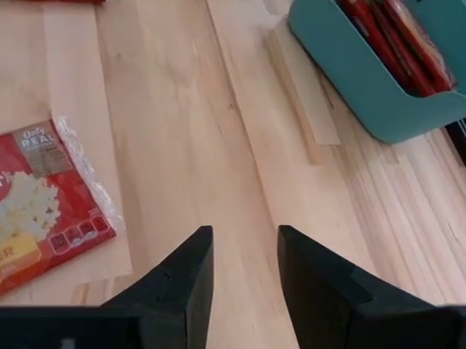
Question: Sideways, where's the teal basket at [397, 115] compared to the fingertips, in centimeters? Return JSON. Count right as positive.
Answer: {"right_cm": 20.3}

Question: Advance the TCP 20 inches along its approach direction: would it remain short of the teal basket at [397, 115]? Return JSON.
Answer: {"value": false}

